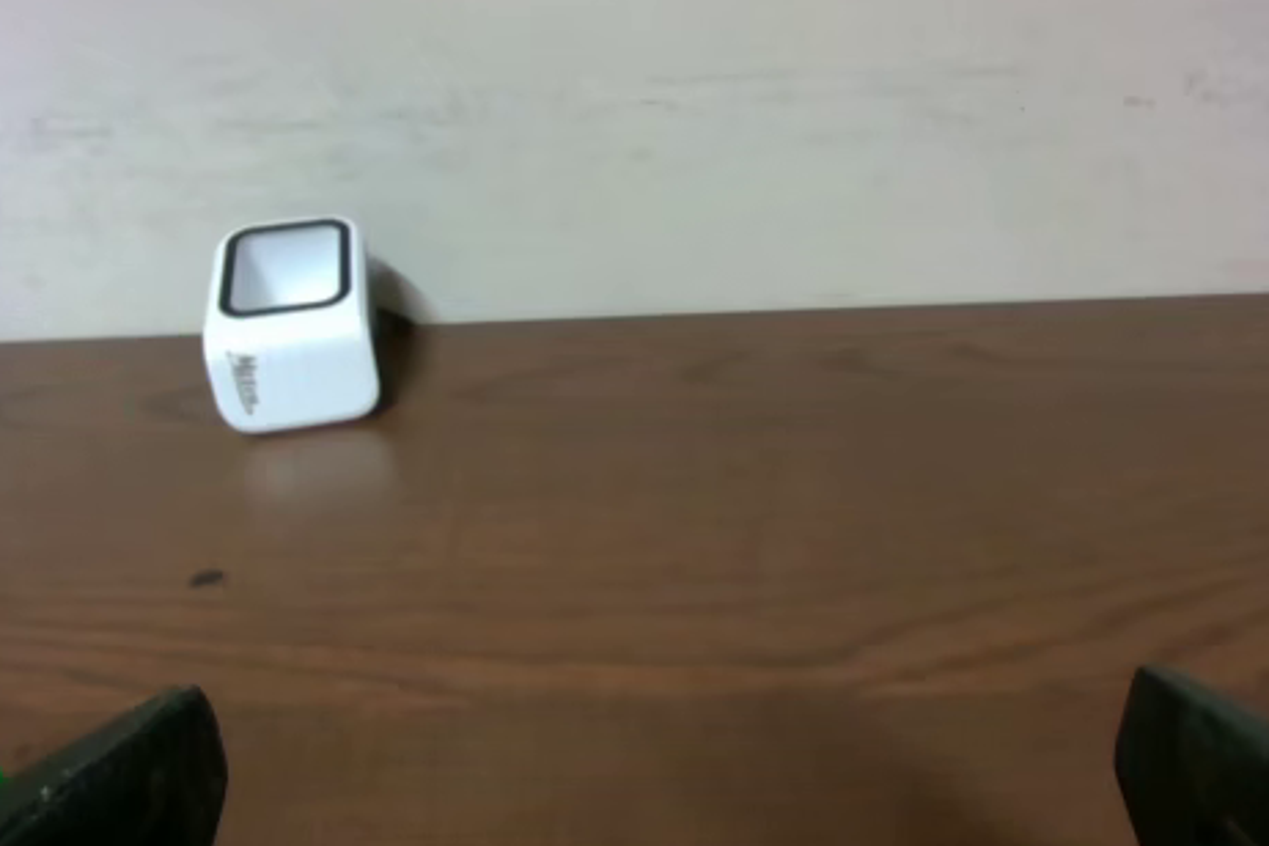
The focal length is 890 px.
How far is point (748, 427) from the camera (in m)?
0.475
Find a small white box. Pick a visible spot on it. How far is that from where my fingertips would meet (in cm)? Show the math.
Where the fingertips would meet: at (652, 760), depth ≈ 9.5 cm
Small white box: at (292, 314), depth ≈ 47.4 cm
Forward = object depth - fingertip depth = 47.4 - 9.5 = 37.9 cm
Right of the fingertips ≈ -19.2 cm
Down from the fingertips ≈ -9.8 cm
Straight-line distance = sqrt(forward^2 + right^2 + down^2) = sqrt(37.9^2 + (-19.2)^2 + (-9.8)^2) = 43.6 cm
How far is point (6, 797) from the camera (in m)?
0.068
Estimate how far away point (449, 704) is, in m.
0.321
